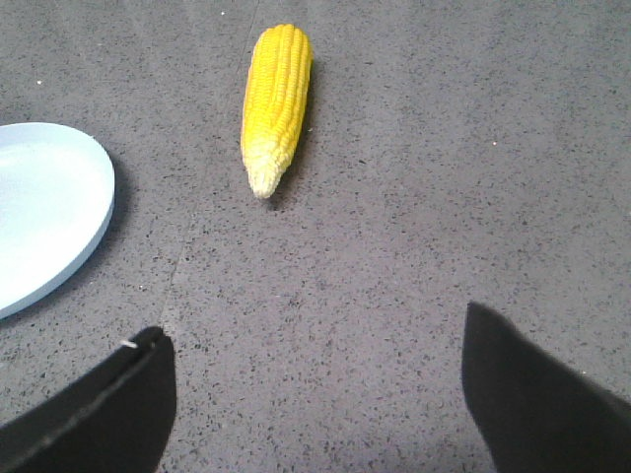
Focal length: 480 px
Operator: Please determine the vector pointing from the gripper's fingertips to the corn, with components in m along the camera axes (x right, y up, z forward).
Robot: (-0.032, 0.124, 0.251)
